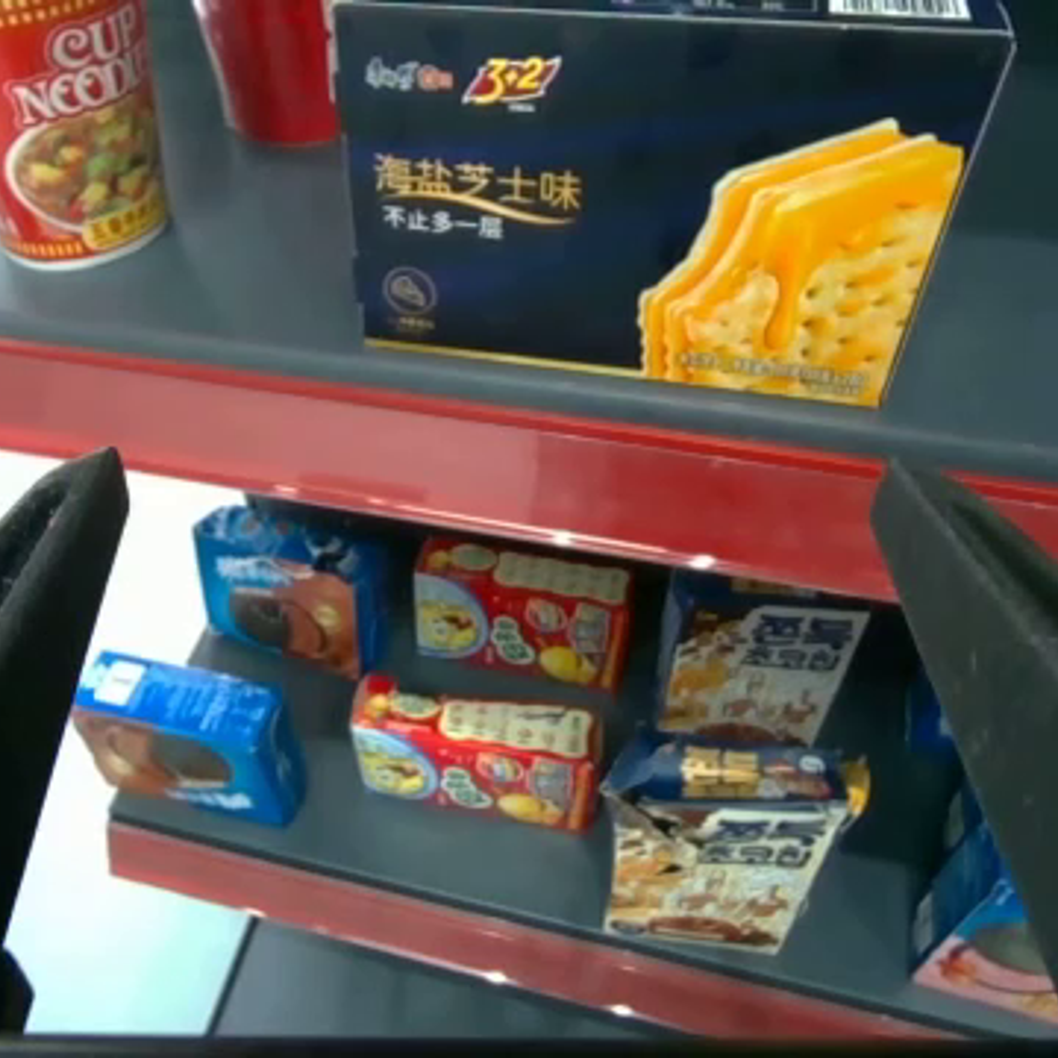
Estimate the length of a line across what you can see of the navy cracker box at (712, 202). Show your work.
True span: about 15.4 cm
Edge pixels: (354, 202), (953, 202)
Span in the image = 953 - 354 = 599 px
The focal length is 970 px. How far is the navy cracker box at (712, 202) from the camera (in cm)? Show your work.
Distance from the camera = focal length * true span / span in the image = 970 * 15.4 / 599 = 24.9 cm
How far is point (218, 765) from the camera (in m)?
0.58
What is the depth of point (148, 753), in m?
0.59
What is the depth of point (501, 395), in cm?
28.7
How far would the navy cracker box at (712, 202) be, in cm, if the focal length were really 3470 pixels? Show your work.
Distance from the camera = focal length * true span / span in the image = 3470 * 15.4 / 599 = 89.2 cm
